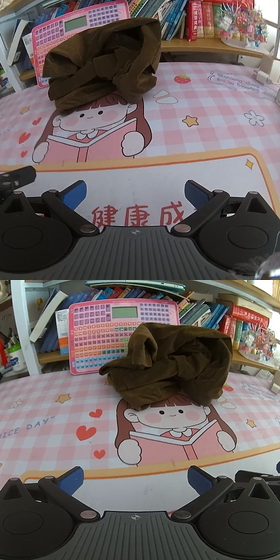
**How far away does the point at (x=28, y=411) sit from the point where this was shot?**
Maybe 29.0 cm.

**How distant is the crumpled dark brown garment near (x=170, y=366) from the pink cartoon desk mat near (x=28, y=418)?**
Estimated: 30.2 cm.

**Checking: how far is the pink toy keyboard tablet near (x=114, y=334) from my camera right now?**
38.5 cm.

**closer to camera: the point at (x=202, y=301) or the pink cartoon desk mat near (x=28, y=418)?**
It looks like the pink cartoon desk mat near (x=28, y=418) is nearer.

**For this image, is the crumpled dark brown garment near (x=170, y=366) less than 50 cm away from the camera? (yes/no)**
Yes

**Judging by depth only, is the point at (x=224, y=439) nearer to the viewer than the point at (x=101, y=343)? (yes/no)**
Yes

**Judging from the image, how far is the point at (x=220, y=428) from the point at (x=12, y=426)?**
Just about 40.8 cm.

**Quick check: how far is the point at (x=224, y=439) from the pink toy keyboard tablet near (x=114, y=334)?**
That's roughly 36.5 cm.

